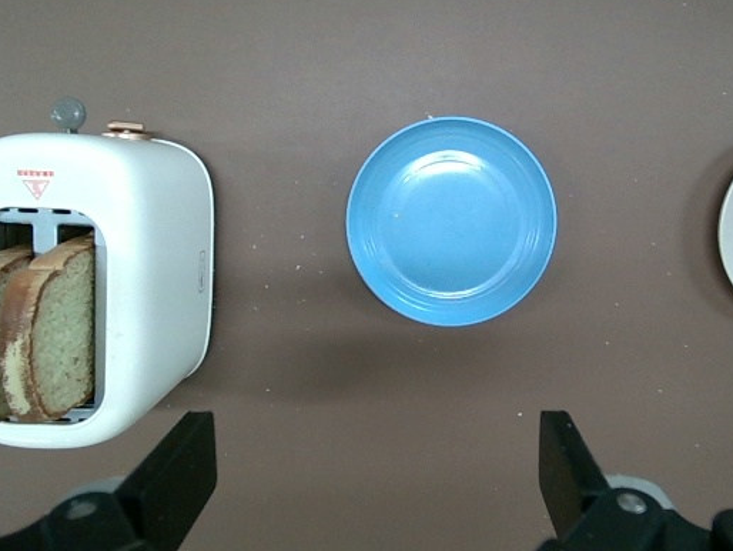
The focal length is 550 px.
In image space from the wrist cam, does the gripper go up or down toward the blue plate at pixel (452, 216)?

Up

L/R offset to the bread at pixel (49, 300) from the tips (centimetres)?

21.2 cm to the left

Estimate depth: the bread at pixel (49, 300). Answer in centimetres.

33.2 cm

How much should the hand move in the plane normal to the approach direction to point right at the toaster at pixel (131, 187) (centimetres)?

18.6 cm to the left, then 6.1 cm up

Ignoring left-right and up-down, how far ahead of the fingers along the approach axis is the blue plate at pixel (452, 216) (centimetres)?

38.0 cm

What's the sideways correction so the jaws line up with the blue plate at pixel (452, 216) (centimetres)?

4.7 cm to the right

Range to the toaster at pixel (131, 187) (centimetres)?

38.1 cm

